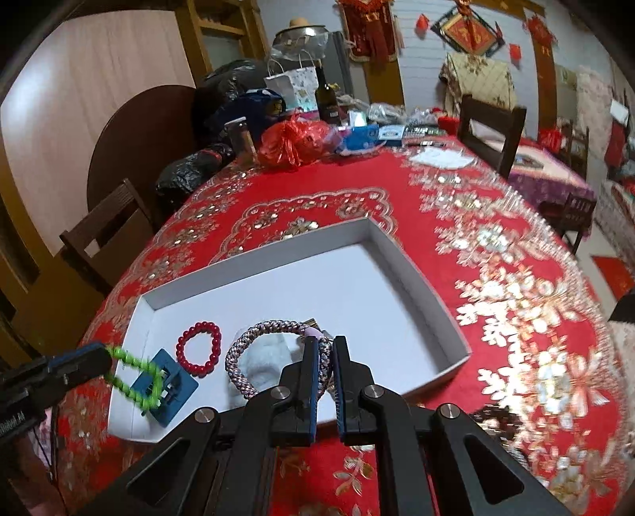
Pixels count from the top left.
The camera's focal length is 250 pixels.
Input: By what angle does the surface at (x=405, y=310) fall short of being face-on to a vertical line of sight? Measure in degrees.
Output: 2 degrees
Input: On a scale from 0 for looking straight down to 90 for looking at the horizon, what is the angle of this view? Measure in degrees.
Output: 52 degrees
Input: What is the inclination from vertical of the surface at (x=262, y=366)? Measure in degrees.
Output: 88 degrees
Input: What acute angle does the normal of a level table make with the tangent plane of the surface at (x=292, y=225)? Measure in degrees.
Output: 90 degrees
